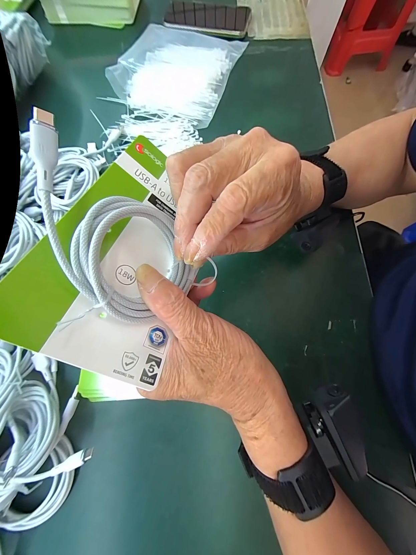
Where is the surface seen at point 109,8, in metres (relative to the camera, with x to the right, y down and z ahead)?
(-0.179, -0.488, 0.397)

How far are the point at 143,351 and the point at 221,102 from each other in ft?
1.290

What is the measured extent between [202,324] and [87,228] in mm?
93

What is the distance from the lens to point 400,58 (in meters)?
1.275

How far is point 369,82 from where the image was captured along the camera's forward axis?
1.340 metres

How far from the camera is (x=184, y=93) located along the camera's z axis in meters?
0.357

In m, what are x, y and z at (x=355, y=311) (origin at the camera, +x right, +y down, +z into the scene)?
(0.182, 0.042, 0.270)

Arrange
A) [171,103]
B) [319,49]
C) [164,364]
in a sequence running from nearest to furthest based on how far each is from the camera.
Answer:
[164,364], [171,103], [319,49]

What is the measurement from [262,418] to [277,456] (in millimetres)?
26

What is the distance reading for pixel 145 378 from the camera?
137 millimetres

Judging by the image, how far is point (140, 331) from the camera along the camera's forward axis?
14.8cm

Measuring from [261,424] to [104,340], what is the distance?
119 mm

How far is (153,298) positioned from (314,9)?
5.135 ft

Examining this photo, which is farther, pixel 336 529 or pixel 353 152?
pixel 353 152

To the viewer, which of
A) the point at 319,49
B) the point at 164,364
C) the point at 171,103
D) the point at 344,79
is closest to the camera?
the point at 164,364

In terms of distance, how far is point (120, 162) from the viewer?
16.9 centimetres

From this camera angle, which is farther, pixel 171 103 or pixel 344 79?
pixel 344 79

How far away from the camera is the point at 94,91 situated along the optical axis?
438 mm

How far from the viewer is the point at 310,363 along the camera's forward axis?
257mm

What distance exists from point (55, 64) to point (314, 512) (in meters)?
0.690

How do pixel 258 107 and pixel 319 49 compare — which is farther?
pixel 319 49

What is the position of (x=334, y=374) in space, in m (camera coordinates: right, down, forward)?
(0.144, 0.111, 0.249)

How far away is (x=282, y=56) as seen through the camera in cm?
39.1
